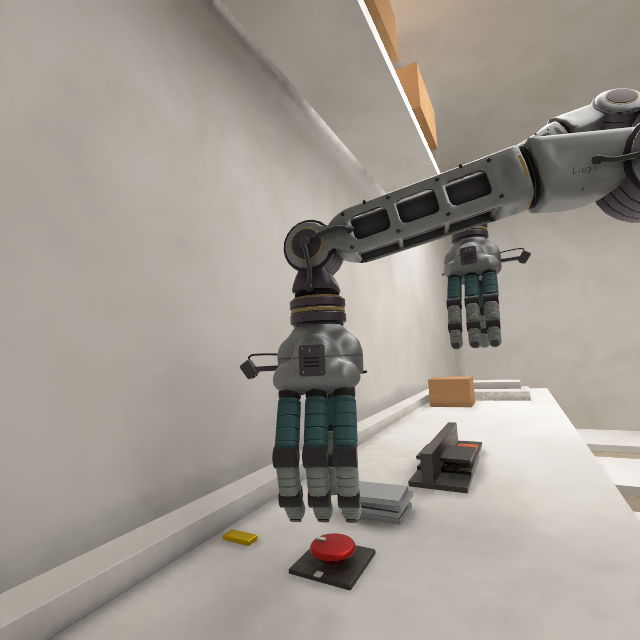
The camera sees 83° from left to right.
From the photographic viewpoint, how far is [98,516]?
57.9cm

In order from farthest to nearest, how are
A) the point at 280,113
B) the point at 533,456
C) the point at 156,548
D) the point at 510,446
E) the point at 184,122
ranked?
the point at 280,113 → the point at 510,446 → the point at 533,456 → the point at 184,122 → the point at 156,548

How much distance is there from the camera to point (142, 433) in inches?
25.95

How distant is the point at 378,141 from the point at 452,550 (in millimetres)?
1520

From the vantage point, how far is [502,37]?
218.9 centimetres

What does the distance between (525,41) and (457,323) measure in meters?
2.465

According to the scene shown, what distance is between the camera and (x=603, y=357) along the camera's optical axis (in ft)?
11.666

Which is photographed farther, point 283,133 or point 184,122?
point 283,133

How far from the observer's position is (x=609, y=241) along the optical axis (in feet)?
11.781

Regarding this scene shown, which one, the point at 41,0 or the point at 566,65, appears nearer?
the point at 41,0

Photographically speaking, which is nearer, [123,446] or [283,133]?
[123,446]

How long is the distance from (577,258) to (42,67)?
4.405 metres

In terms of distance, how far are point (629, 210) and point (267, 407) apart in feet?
2.765

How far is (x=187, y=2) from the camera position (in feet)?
2.854

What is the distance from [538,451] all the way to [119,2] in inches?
55.66

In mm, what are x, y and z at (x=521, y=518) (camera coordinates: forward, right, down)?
(605, 338, 333)

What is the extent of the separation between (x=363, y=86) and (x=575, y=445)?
4.283ft

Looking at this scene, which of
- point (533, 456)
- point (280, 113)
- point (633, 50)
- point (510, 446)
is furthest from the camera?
point (633, 50)

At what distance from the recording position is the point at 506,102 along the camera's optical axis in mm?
2774

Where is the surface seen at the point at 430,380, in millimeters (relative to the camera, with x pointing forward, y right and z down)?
(1872, 573, 314)

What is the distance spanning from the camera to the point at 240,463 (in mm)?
874

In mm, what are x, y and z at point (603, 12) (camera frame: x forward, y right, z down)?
(2060, 1618, -1755)

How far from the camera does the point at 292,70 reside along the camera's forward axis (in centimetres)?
115.1
